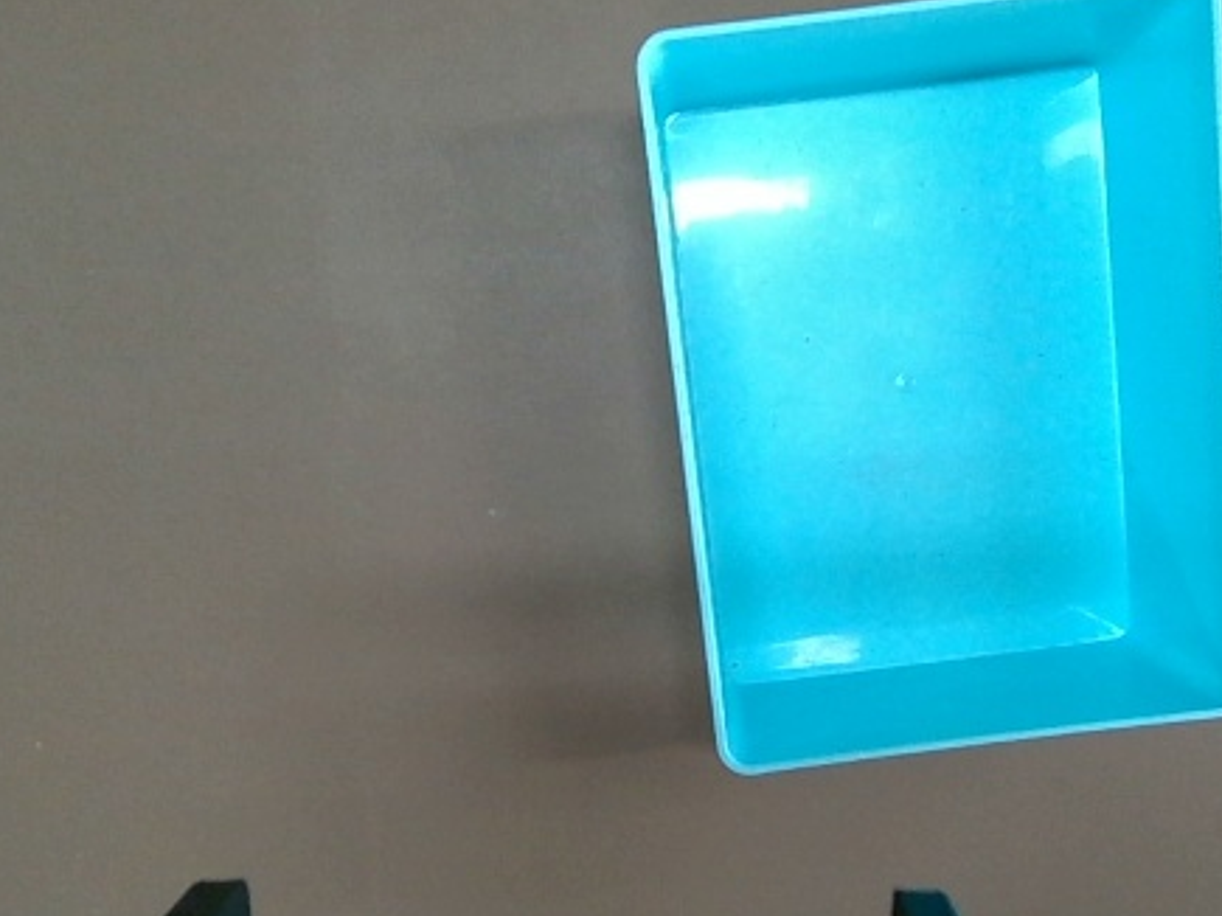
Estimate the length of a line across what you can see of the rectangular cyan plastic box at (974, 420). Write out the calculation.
True span ≈ 31.4 cm
Edges: (925, 4), (1013, 737)
Apparent span = √((1013 − 925)² + (737 − 4)²) = 738 px
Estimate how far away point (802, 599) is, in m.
0.572
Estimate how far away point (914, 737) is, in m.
0.493
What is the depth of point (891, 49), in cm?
47.5
